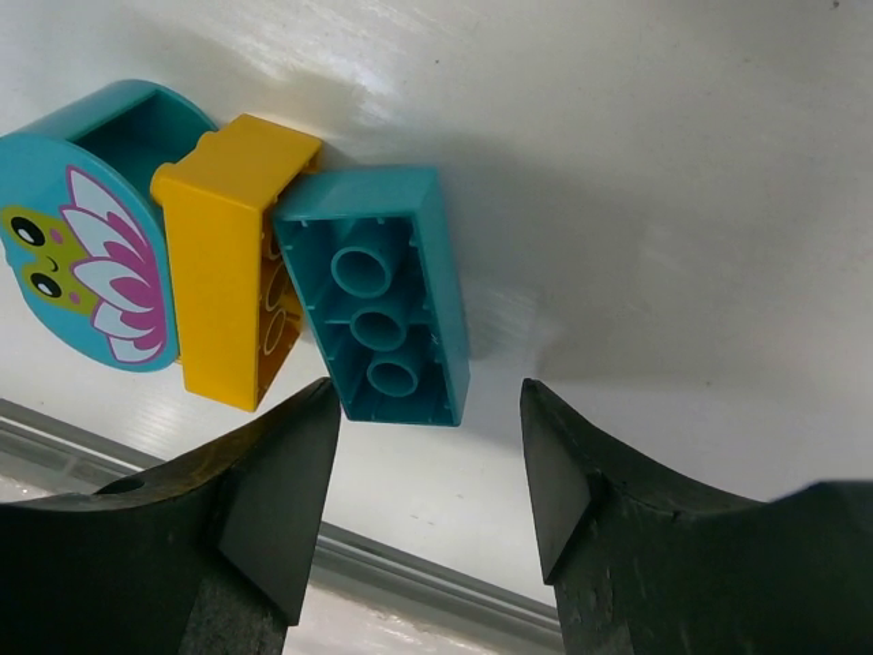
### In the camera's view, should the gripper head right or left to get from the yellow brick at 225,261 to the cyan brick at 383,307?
Right

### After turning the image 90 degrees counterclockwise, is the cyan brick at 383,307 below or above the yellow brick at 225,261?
Above

